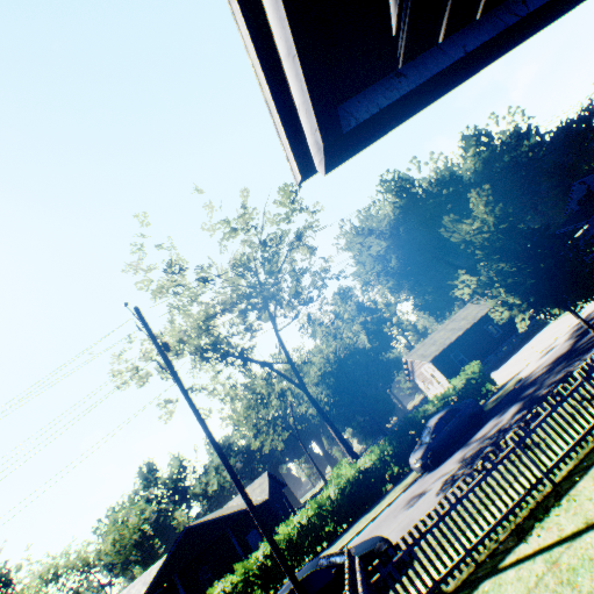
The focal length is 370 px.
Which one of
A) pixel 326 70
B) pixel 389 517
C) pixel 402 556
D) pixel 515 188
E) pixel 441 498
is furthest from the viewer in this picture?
pixel 515 188

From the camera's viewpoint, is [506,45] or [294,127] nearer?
[294,127]

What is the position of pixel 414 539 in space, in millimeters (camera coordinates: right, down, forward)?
(2658, 5405, 8615)

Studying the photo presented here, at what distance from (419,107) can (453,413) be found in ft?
69.7

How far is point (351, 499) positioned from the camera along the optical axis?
76.1 feet

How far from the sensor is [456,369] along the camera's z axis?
38.2m

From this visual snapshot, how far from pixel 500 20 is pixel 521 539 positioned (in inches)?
373

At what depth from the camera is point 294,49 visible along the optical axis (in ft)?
3.90

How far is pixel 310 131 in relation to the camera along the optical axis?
4.83 feet

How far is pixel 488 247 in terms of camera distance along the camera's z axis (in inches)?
506

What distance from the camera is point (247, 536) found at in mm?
35283

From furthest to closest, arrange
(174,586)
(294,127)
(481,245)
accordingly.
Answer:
(174,586) → (481,245) → (294,127)

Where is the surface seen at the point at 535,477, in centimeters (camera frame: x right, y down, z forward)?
(558, 416, 878)

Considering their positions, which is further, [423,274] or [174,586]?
[423,274]

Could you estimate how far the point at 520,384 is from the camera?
20.8 metres

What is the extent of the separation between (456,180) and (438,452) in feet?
190

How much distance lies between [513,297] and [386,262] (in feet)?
179

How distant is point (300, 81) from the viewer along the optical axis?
1290 mm

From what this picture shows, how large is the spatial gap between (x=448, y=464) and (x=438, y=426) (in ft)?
8.06

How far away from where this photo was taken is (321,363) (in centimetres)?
6389

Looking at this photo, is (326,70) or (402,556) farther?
(402,556)

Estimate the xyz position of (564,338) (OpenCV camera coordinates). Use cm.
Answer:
(1632, 246, 2233)

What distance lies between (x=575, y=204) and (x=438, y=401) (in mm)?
54367
